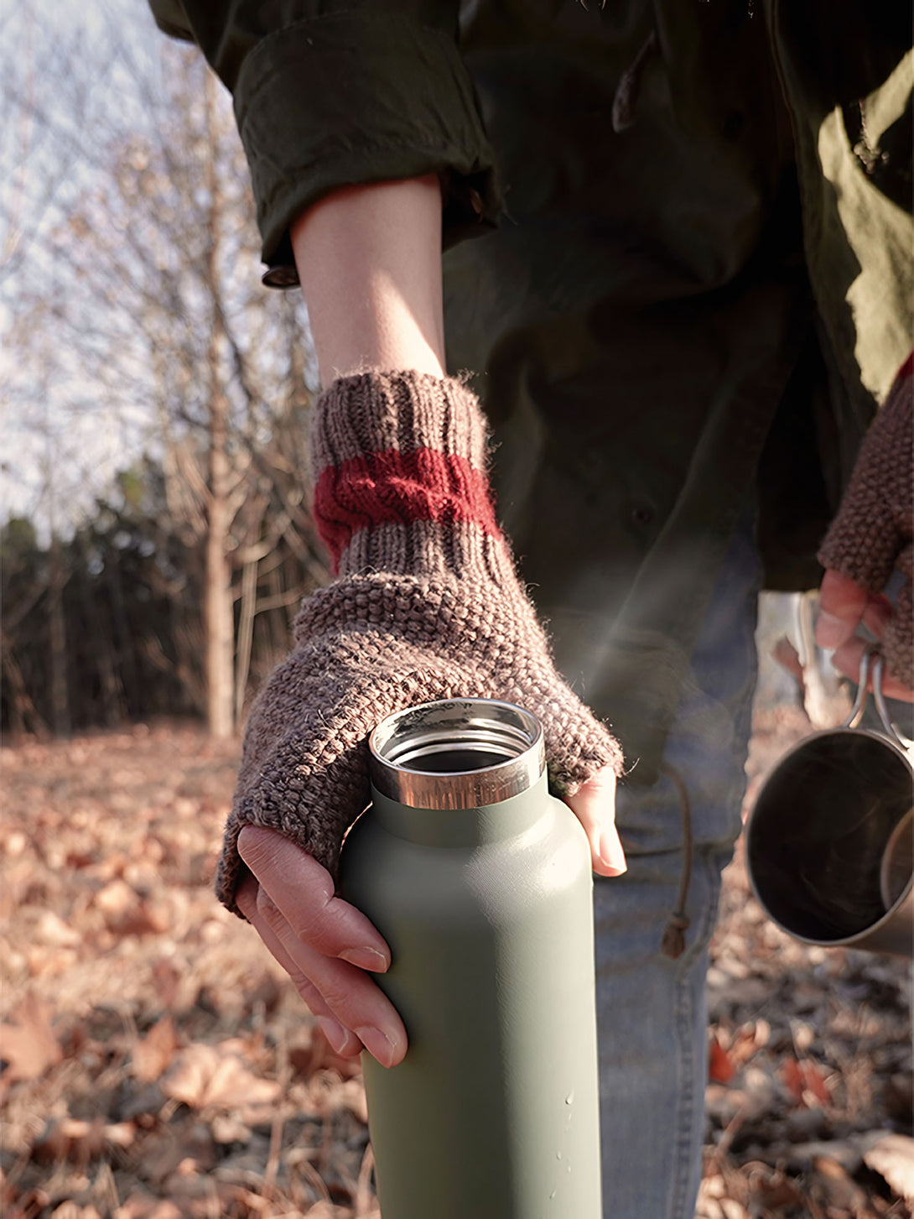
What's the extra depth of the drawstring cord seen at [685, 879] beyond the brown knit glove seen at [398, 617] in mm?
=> ~161 mm
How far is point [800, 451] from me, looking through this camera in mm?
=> ~676 mm
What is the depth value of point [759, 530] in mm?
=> ~667 mm
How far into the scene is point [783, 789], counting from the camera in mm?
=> ~601 mm
